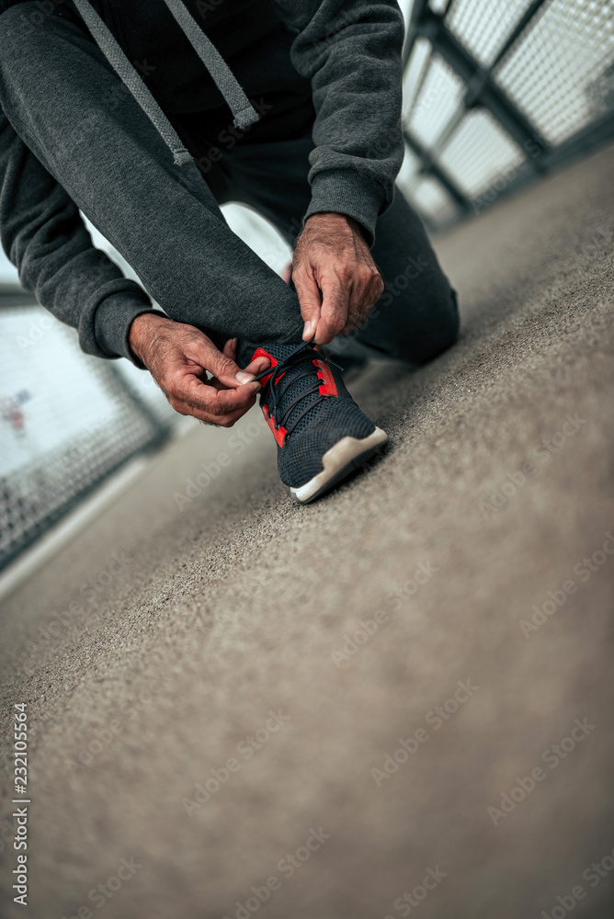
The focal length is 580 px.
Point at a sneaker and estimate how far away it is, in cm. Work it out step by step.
Pixel: (313, 419)
Edge pixels: (284, 346), (337, 483)
Apparent size = sqrt((337 - 284)^2 + (483 - 346)^2) = 147 px
Real size: about 16.0 cm
Depth = focal length * real size / apparent size = 580 * 16.0 / 147 = 63.1 cm
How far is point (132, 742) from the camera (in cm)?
46.5
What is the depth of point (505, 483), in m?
0.469
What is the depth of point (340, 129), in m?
0.718
